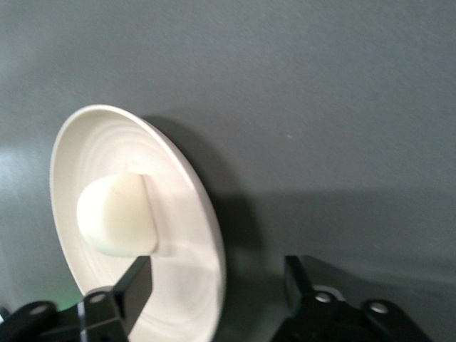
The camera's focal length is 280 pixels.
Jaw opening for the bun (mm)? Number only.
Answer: 52
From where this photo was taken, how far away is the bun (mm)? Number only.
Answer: 187
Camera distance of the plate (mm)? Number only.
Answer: 193
